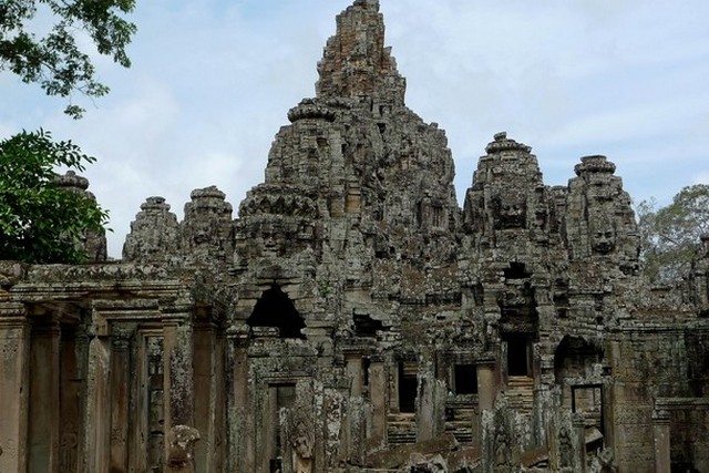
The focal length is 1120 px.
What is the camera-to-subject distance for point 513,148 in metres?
34.3

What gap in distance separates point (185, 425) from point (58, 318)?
2361mm

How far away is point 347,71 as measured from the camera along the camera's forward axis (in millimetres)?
46344

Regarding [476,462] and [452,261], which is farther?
[452,261]

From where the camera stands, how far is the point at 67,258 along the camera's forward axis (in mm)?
14688

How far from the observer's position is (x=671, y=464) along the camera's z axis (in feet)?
66.7

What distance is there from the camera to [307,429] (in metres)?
16.0

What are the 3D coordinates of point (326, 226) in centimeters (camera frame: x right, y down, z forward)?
(-79, -28, 3138)

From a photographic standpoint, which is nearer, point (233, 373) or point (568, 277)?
point (233, 373)

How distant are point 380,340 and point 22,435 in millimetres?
18106

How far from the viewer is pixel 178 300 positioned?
1208 centimetres

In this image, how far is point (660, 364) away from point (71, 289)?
12393 millimetres

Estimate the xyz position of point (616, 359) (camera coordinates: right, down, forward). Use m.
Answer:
(4.92, 2.31, 20.95)

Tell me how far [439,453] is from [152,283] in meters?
8.96

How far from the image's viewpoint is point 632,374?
2088cm

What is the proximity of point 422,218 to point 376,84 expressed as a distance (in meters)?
6.66

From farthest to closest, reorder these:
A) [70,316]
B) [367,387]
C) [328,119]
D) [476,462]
[328,119] → [367,387] → [476,462] → [70,316]

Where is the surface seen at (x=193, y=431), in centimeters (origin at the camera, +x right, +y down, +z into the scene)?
(-171, 206, 1180)

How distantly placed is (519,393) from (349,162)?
10.7 metres

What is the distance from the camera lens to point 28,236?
46.1ft

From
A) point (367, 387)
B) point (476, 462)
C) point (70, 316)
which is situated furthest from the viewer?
point (367, 387)

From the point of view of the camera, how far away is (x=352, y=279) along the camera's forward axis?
31062 millimetres

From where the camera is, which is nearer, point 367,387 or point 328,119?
point 367,387
